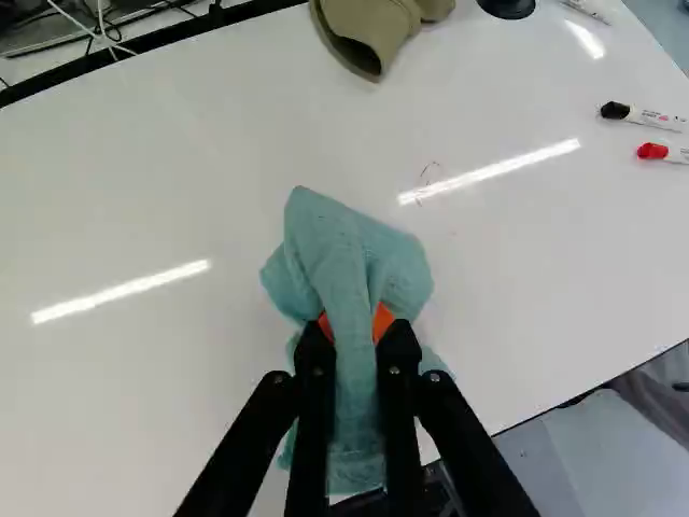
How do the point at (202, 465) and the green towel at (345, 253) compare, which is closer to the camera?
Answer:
The green towel at (345, 253).
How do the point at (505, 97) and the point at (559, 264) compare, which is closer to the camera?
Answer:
The point at (559, 264).
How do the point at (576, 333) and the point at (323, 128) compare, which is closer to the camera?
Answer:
The point at (576, 333).
